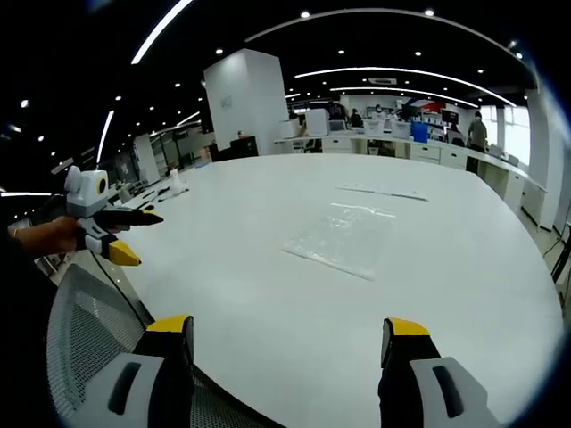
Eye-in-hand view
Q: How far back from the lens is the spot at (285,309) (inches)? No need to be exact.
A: 9in.
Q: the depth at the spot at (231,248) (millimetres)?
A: 380mm.
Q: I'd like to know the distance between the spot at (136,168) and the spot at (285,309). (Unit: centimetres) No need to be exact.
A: 651cm.
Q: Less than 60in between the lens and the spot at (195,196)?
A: Yes.
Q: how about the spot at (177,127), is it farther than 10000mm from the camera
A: No.
